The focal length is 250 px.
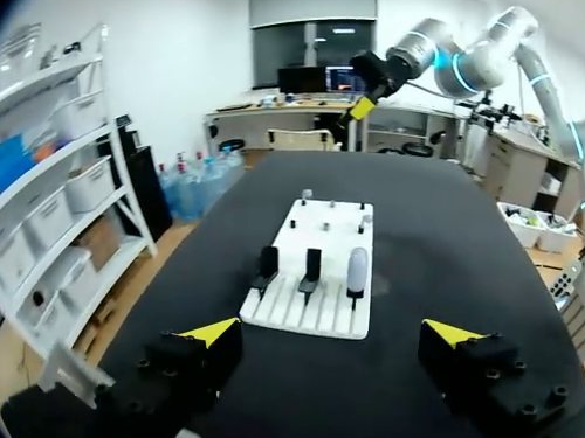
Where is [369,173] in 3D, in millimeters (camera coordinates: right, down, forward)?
(204, -126, 637)

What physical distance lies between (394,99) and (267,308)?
2720mm

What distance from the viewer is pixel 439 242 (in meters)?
0.37

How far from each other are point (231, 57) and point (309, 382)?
3584 millimetres

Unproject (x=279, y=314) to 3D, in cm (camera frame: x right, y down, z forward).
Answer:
(-1.9, 11.5, 28.1)

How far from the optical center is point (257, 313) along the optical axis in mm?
285

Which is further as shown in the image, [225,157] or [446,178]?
[225,157]

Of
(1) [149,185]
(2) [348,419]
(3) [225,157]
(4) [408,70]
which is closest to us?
(2) [348,419]

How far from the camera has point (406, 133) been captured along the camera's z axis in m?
2.30

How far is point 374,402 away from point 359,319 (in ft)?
0.34

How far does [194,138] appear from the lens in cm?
252.2

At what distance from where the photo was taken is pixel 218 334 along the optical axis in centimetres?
8.7

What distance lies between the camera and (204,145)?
269.8 cm

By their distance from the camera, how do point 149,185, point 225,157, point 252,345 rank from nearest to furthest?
point 252,345 → point 149,185 → point 225,157

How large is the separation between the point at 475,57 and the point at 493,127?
178.5cm

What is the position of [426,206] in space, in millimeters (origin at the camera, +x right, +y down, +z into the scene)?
(285, -31, 473)

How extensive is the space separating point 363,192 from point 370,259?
23.3 cm

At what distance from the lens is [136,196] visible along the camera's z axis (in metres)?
1.53

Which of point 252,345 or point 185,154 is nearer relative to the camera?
point 252,345

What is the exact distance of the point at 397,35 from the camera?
2107 millimetres

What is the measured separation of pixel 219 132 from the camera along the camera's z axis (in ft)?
10.38

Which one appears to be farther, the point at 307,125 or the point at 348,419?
the point at 307,125

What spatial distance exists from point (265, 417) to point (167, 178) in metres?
2.01
